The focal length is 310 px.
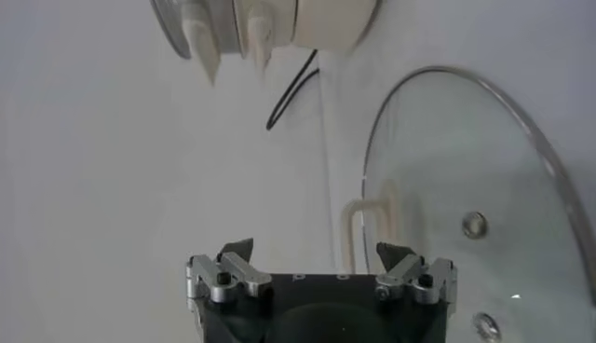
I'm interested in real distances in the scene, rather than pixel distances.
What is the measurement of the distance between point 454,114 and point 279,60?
500 millimetres

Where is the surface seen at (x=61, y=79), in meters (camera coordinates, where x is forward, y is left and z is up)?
(0.585, 0.459, 0.179)

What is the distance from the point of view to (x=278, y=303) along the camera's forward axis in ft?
0.471

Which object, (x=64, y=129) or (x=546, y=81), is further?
(x=64, y=129)

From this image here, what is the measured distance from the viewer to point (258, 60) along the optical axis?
0.328m

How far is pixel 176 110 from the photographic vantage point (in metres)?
0.607

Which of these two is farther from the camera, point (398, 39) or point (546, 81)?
point (398, 39)

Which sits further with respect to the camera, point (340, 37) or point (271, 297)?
point (340, 37)

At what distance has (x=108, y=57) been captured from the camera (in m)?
0.596

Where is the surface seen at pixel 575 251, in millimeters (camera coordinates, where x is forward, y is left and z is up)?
(130, -118, -33)

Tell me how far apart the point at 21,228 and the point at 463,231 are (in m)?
0.723

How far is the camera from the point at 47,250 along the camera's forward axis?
56.3 centimetres

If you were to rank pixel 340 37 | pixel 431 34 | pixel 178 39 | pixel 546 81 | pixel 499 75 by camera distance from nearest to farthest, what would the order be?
1. pixel 546 81
2. pixel 499 75
3. pixel 431 34
4. pixel 178 39
5. pixel 340 37

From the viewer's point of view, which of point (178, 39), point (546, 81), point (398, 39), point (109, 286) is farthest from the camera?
point (109, 286)

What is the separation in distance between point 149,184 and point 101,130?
139mm

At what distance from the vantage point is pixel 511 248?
6.43 inches

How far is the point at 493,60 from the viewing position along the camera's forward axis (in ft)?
0.565

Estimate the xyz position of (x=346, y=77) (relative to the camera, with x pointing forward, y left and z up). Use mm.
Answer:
(457, -71, 142)

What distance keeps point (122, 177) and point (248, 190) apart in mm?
242

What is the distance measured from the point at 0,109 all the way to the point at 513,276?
2.646 ft

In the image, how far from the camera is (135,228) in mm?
579

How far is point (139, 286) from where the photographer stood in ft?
1.870

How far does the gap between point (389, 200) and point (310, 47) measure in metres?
0.232
